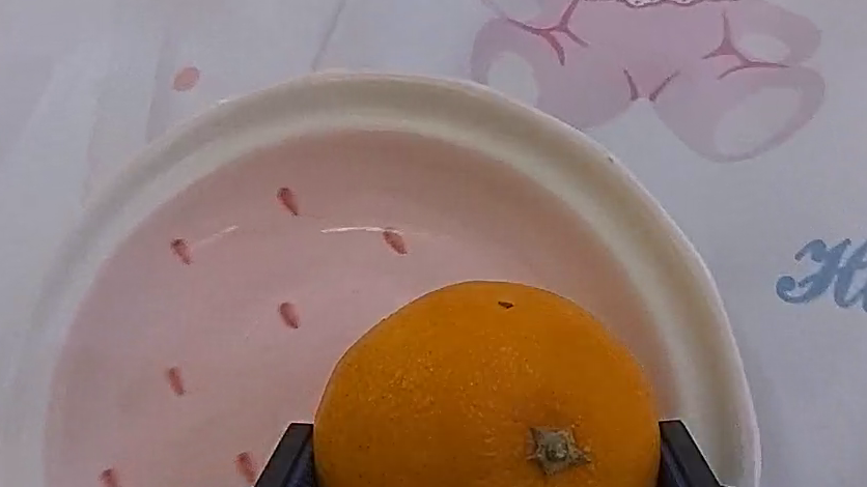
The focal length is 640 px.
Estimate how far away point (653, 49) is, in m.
0.180
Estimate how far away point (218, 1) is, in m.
0.205
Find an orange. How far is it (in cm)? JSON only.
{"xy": [485, 431], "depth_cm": 9.4}
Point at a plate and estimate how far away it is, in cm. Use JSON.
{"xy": [202, 305], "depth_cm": 17.2}
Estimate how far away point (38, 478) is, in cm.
14.2
